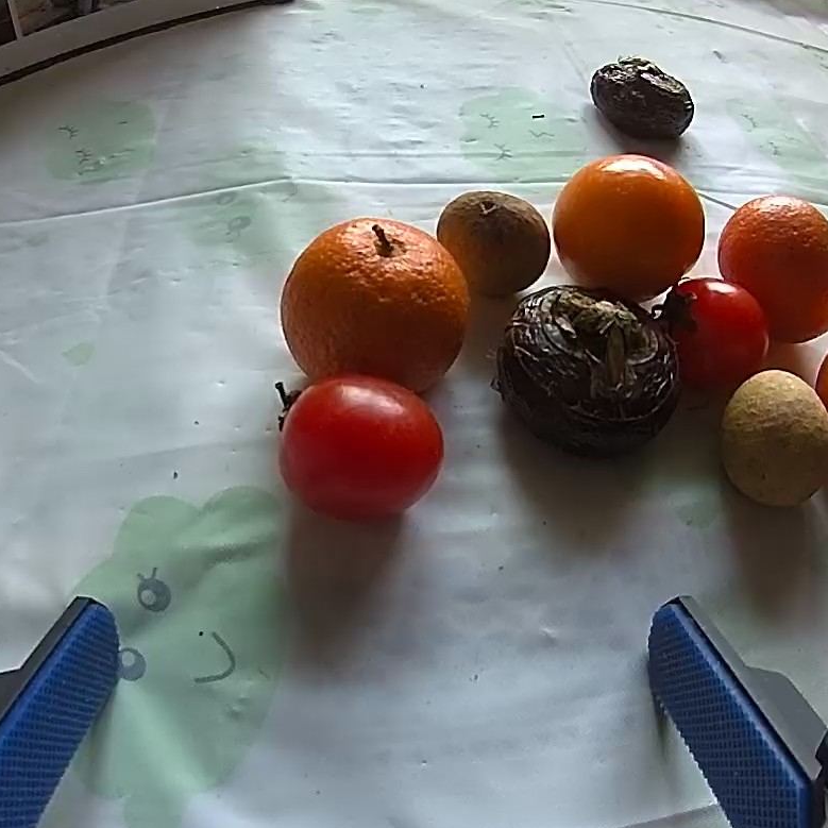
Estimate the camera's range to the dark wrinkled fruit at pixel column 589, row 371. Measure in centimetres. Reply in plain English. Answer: The depth of the dark wrinkled fruit at pixel column 589, row 371 is 12.2 centimetres.
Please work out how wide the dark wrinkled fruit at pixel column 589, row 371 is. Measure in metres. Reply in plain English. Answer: The estimated width of the dark wrinkled fruit at pixel column 589, row 371 is 0.038 metres.
